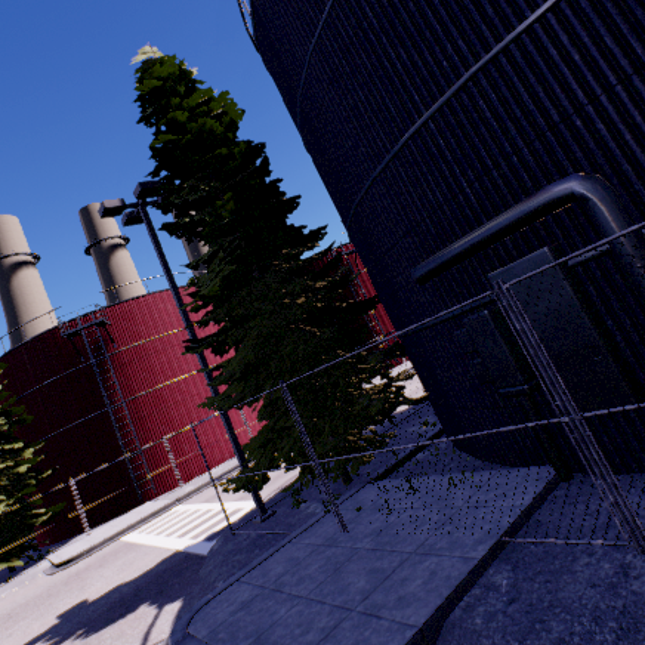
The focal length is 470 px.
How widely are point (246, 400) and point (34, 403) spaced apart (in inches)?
986

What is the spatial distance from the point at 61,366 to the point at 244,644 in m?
27.7

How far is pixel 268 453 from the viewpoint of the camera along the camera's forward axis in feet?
41.1

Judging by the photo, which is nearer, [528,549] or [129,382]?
[528,549]

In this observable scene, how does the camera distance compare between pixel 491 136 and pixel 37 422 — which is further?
pixel 37 422

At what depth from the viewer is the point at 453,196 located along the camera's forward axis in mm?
7661

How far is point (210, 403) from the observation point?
1354 centimetres

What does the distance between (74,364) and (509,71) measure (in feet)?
100

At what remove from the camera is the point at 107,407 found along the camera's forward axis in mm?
29900

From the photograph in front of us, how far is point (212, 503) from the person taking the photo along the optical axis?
66.3 ft

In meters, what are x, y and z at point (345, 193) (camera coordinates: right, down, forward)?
(0.53, -3.11, 10.93)

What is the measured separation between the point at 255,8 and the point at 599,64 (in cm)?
903

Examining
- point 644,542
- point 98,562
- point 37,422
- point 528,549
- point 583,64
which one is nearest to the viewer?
point 644,542

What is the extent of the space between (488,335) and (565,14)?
462 centimetres

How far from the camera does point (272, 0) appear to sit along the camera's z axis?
1001 centimetres

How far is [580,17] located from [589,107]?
1105 mm

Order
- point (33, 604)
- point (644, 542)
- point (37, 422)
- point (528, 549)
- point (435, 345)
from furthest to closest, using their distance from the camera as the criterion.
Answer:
point (37, 422) > point (33, 604) > point (435, 345) > point (528, 549) > point (644, 542)

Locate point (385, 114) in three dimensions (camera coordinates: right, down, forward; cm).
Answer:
(114, -380, 823)

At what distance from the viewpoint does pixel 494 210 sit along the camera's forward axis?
23.5 feet

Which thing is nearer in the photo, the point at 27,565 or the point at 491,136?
the point at 491,136

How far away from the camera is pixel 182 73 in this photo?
13.8m

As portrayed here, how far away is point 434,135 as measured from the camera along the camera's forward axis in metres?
7.53

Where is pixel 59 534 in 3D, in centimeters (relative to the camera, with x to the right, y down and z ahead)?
(-1607, 1270, 3037)
